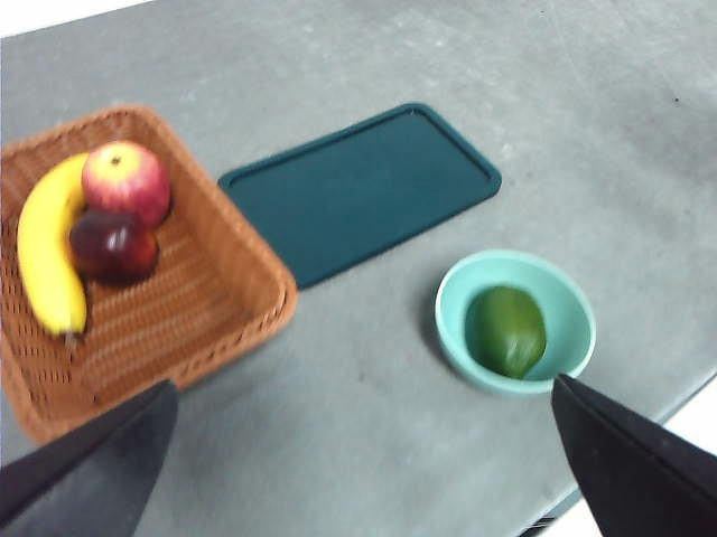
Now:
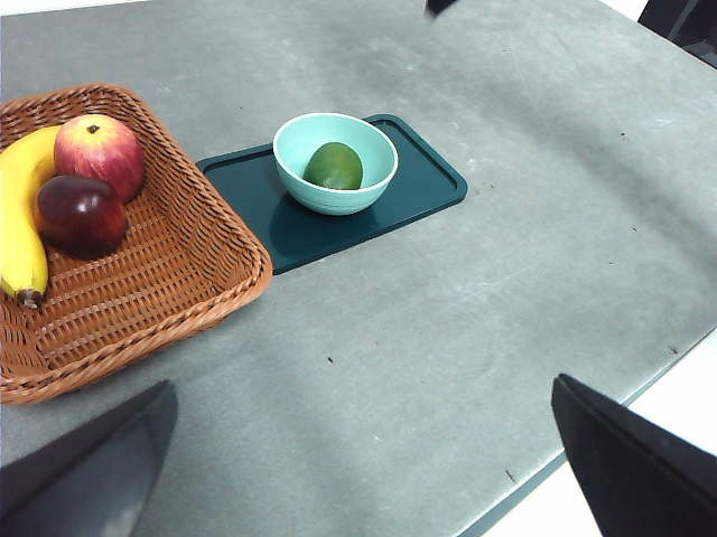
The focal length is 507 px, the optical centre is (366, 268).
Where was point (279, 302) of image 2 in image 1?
[309, 319]
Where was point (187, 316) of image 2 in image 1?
[216, 349]
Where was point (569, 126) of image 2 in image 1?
[615, 96]
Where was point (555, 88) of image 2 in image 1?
[599, 52]
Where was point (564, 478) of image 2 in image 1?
hidden
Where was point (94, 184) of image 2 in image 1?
[121, 217]
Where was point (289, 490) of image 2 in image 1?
[324, 515]
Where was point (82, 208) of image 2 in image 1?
[111, 244]
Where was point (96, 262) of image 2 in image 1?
[132, 288]
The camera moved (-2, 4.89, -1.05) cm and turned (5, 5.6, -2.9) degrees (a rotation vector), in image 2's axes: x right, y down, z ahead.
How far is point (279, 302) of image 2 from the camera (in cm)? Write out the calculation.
In image 1: (309, 319)
Lens distortion: small
Corrected for the turn = (309, 319) rotated by (-5, -5.6, 2.9) degrees = (253, 361)
Shift in y = 361 - 302 = 59 px
Pixels from centre = 361 - 268 = 93 px
Depth = (focal length * move down - pixels from centre * move ahead) / shift = (507 * 4.89 - 93 * (-1.05)) / 59 = (2479.23 - (-97.65)) / 59 = 2576.88 / 59 = 43.7 cm
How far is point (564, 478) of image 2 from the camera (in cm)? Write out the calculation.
In image 1: hidden, so can't triangulate
Estimated depth ~ 37.9 cm
